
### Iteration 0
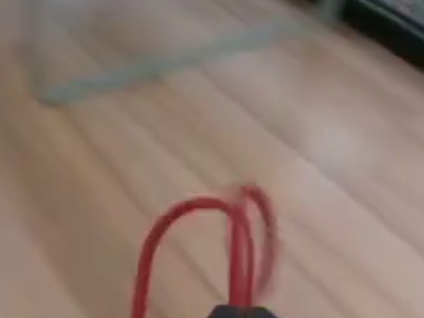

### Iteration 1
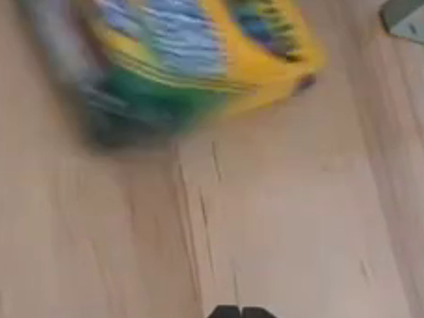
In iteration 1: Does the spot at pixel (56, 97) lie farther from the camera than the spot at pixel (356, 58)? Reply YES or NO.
NO
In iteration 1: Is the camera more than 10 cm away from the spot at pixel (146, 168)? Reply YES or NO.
YES
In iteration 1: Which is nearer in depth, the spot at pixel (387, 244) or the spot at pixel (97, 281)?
the spot at pixel (97, 281)
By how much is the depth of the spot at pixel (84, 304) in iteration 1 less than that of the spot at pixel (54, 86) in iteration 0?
18.0 cm
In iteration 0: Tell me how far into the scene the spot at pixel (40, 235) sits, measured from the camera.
25.9 cm
